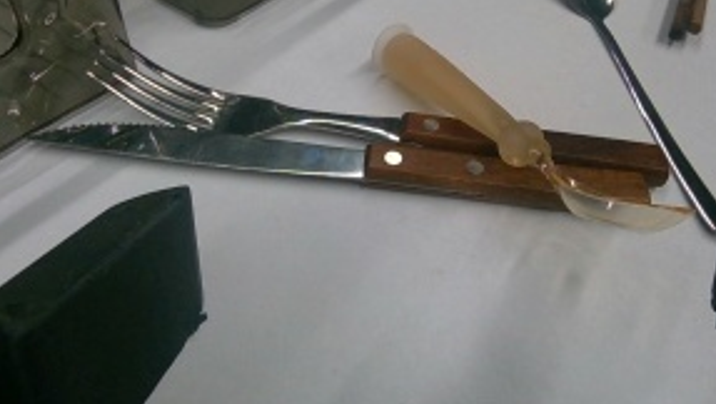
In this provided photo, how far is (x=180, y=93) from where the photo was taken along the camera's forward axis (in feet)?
0.657

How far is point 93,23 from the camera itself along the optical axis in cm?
18.4

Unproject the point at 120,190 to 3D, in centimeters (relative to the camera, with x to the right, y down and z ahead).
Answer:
(-7.4, -0.4, 17.8)

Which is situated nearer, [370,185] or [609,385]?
[609,385]

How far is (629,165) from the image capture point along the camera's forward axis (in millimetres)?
183

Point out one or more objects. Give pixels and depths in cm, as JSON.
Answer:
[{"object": "pale plastic spoon", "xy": [502, 120], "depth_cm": 17.7}]

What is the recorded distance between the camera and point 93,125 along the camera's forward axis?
189 mm

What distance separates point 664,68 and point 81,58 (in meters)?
0.242

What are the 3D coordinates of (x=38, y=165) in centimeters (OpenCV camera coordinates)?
(-10.1, -1.2, 18.2)

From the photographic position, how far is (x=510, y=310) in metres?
0.159

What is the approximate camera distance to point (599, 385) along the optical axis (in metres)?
0.146

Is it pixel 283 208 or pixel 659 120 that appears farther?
pixel 659 120

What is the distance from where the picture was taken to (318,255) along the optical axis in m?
0.167

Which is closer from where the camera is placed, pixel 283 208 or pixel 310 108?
pixel 283 208

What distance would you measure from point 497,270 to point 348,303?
48 millimetres

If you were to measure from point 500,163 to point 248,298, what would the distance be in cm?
9.1

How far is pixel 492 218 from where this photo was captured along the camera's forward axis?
0.179 metres

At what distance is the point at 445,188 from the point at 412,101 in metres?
0.050
